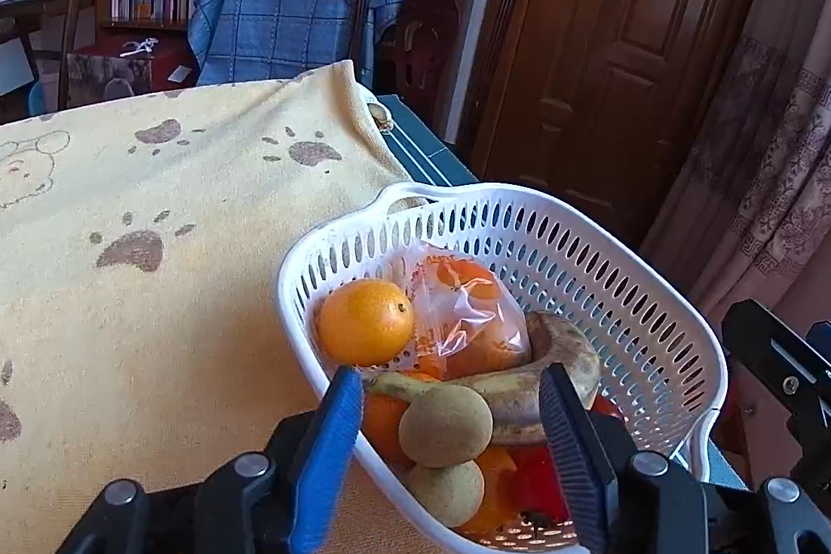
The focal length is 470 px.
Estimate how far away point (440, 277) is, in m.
0.20
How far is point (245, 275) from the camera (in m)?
0.25
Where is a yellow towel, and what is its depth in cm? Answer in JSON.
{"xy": [62, 287], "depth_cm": 19.8}
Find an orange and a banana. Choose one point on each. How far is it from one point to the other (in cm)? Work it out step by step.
Orange: at (364, 322), depth ≈ 17.6 cm
Banana: at (511, 393), depth ≈ 15.5 cm
Offset across the image ≈ 5.8 cm
Depth offset = 17.6 − 15.5 = 2.1 cm
Straight-line distance = √(offset across the image² + depth offset²) = √(5.8² + 2.1²) = 6.2 cm
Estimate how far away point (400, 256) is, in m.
0.22
